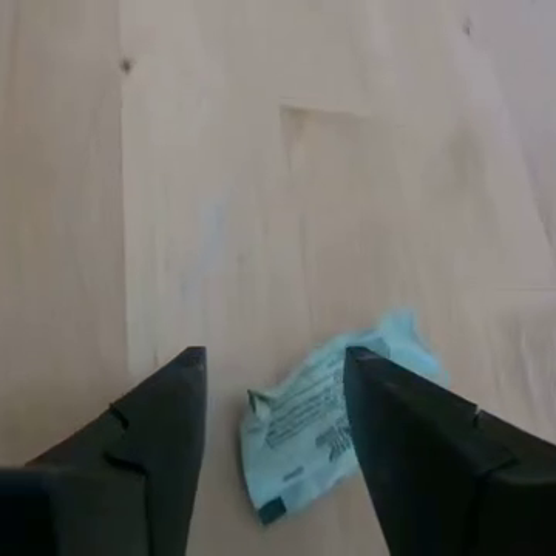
Input: How far must I push the gripper forward so the fingertips line up with the pale green sachet near <323, 425>, in cm?
Output: 0.5 centimetres.
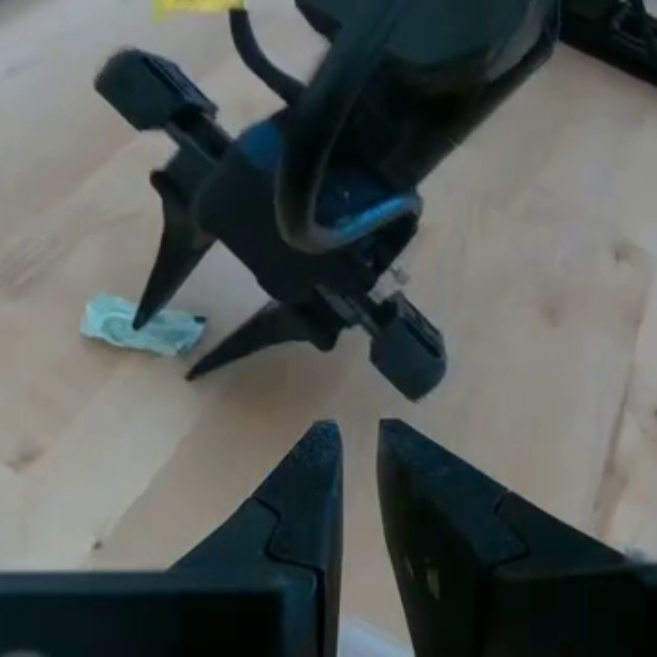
Input: How far must I push the gripper forward so the fingertips line up with the sachet, in cm?
Output: 18.2 centimetres.
